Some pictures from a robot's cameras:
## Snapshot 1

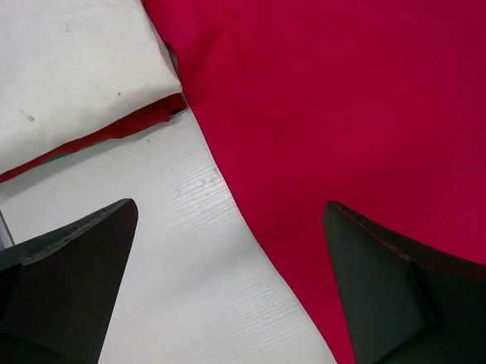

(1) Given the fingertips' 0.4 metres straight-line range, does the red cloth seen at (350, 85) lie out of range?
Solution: no
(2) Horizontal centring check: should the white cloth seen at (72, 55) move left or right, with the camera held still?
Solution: right
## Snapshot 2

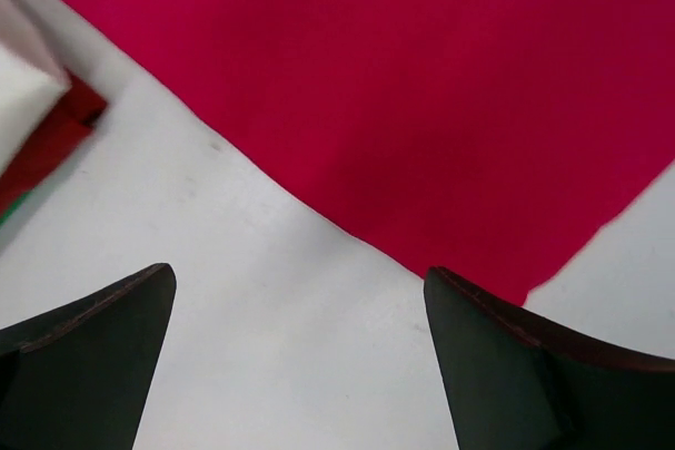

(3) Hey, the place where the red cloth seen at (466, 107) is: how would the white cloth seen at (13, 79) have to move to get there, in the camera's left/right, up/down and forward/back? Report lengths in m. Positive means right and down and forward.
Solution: (0.250, 0.007, 0.030)
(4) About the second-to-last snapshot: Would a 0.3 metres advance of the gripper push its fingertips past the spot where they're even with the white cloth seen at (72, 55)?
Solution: yes
